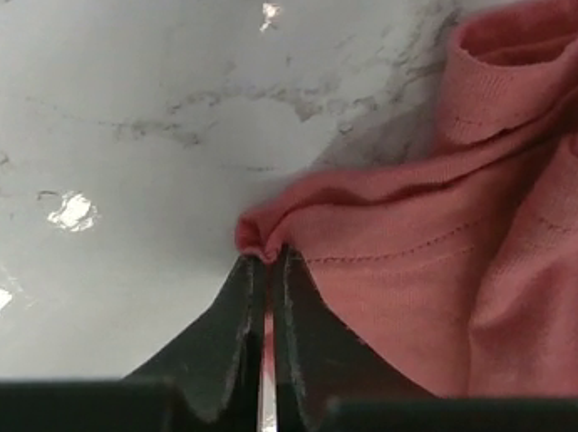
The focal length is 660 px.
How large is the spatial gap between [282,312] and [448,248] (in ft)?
0.17

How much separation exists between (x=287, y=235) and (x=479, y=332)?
50mm

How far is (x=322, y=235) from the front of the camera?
0.14 metres

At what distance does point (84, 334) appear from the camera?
0.15 m

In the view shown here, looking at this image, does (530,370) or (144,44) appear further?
(530,370)

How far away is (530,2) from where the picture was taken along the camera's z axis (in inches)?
4.98

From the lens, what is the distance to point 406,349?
0.527 feet

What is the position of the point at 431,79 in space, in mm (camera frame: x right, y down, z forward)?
(29, -28, 134)

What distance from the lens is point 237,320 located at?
103 mm

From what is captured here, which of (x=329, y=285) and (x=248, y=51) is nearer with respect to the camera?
(x=248, y=51)

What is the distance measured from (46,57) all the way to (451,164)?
0.263 feet

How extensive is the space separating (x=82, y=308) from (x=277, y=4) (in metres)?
0.08

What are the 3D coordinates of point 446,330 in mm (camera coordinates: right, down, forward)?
(37, 27, 158)

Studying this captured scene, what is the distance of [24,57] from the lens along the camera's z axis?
114 millimetres

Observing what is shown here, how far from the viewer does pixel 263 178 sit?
0.14 meters

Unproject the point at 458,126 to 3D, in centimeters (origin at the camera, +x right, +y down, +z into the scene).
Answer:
(3.3, -1.8, 12.9)

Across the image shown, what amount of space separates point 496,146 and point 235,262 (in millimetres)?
62

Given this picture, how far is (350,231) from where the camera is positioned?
142mm

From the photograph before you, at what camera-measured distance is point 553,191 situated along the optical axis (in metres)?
0.13

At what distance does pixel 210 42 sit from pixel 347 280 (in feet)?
0.20

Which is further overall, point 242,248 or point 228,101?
point 242,248
